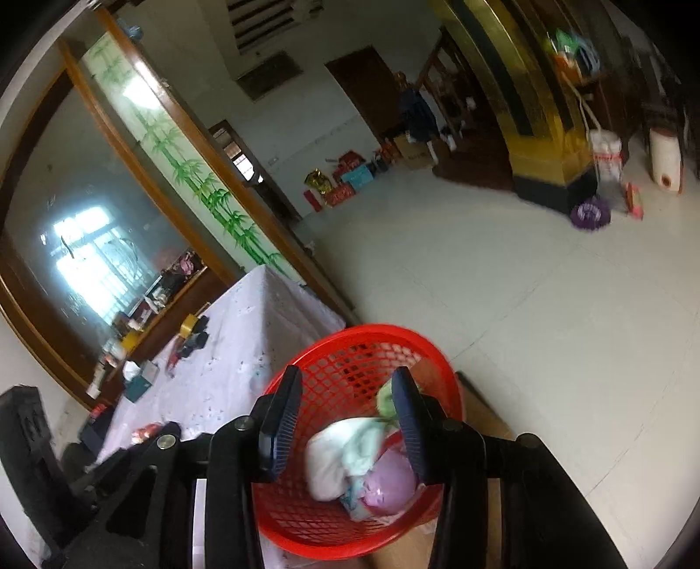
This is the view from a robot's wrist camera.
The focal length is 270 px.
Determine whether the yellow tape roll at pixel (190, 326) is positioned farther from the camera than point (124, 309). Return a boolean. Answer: False
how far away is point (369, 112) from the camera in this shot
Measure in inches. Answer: 143.4 in
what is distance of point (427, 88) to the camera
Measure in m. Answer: 1.965 m
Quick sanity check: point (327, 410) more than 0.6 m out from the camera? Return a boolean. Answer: False
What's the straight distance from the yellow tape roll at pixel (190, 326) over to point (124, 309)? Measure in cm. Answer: 75.0 cm
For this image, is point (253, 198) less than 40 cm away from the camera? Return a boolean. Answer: False
